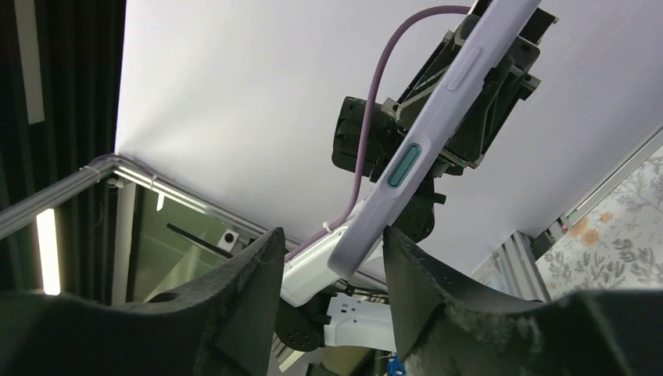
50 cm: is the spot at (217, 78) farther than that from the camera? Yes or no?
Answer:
yes
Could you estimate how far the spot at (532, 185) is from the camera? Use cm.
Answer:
The spot at (532, 185) sits about 66.1 cm away.
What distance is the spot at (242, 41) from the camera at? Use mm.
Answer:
That's 635 mm.
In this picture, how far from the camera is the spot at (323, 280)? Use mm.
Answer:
That's 438 mm.
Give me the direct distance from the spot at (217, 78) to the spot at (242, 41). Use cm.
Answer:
Estimated: 9.8 cm.
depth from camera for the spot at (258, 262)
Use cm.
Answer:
Maybe 10.0 cm.
